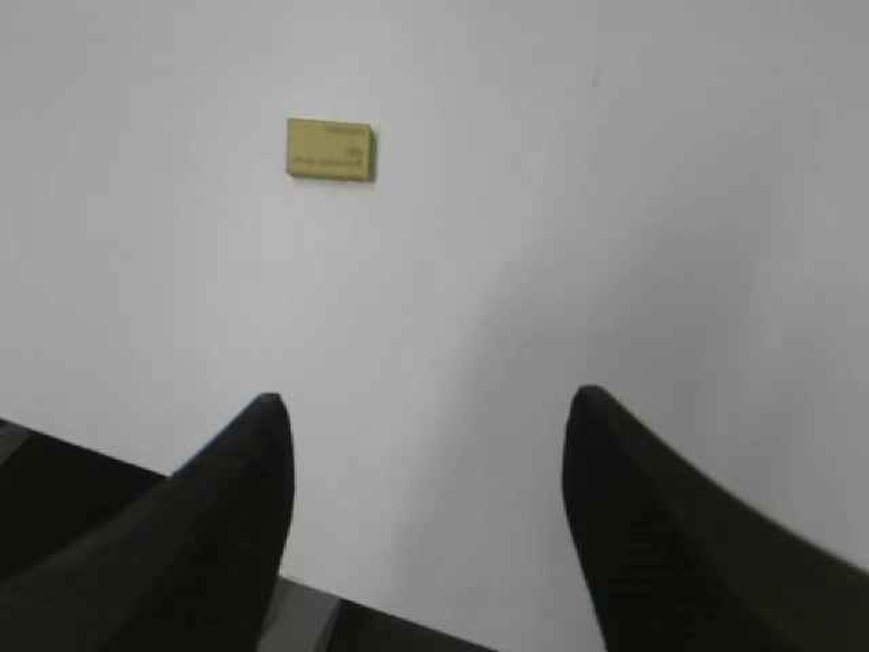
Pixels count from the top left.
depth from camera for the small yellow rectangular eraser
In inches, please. 9.9
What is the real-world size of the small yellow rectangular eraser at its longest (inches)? 1.3
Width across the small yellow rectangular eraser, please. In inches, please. 0.8
